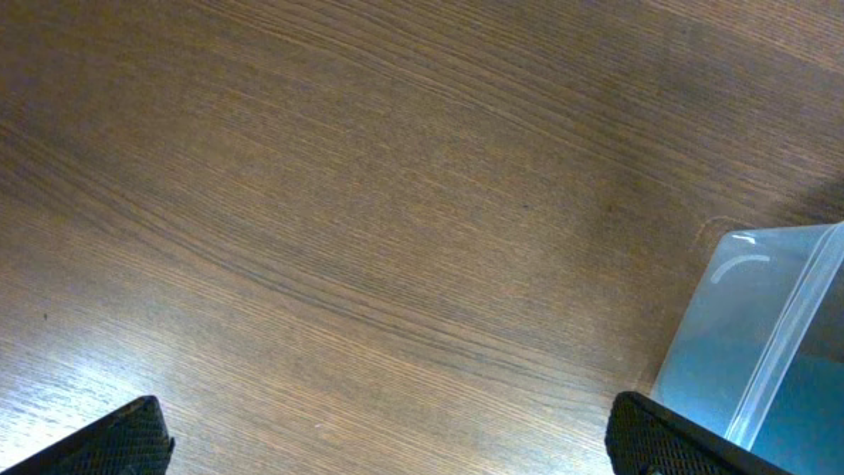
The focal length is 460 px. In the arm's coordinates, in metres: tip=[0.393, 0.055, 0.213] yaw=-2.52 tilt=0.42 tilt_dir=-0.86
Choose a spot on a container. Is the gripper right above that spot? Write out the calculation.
Container: at (752, 373)
Spot straight below the gripper: (403, 291)
Offset right in the image ≈ 0.162 m
Offset up in the image ≈ -0.023 m
Image right, in the arm's axes = (cos(yaw), sin(yaw)) = (cos(-2.52), sin(-2.52)) = (-0.813, -0.582)
Image up, in the arm's axes = (-sin(yaw), cos(yaw)) = (0.582, -0.813)
Move = offset right · image right + offset up · image up = 0.162 · (-0.813, -0.582) + (-0.023) · (0.582, -0.813) = (-0.145, -0.076) m
Target = tip + move = (0.393, 0.055) + (-0.145, -0.076) = (0.248, -0.021) m
Length of the move = √((-0.145)² + (-0.076)²) = 0.164 m
Lined up (within 0.02 m)? 0.164 ≥ 0.02, so no
